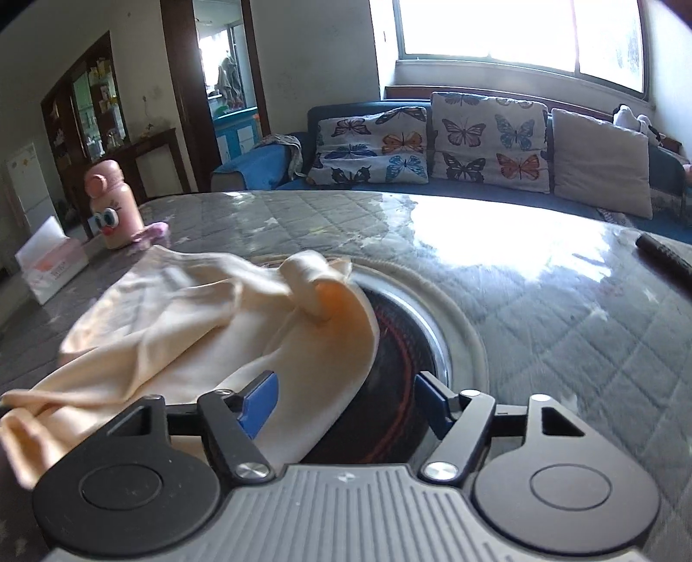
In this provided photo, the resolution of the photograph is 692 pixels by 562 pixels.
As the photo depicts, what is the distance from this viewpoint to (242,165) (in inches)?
52.62

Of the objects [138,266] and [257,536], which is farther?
[138,266]

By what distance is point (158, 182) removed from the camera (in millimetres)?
2554

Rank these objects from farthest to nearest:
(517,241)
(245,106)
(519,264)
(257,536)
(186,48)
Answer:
(245,106)
(186,48)
(517,241)
(519,264)
(257,536)

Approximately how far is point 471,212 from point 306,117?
1.806 meters

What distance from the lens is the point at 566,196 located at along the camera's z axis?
125.1 centimetres

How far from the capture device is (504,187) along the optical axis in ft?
4.436

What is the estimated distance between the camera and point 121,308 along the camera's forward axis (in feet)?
1.004

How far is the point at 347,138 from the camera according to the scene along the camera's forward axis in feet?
5.118

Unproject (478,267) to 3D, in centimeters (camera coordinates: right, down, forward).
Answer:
(13.2, -3.2, 30.0)

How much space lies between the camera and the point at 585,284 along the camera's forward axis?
26.2 centimetres

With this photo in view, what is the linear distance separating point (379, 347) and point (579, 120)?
1686 millimetres

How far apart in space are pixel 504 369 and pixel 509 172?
1.461m

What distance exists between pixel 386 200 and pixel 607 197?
1430mm

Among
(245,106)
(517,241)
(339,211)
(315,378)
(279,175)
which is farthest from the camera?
(245,106)

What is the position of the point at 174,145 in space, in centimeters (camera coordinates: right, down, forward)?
(-147.8, -132.3, 223.9)

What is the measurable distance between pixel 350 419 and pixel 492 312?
5.81 inches

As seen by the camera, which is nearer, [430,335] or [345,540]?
[345,540]

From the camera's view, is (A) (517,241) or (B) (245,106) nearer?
(A) (517,241)

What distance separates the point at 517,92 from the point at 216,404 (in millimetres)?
2537

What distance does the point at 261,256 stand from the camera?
14.26 inches

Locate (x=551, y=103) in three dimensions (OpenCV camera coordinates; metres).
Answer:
(1.375, -1.318, 1.523)

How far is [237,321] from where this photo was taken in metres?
0.265
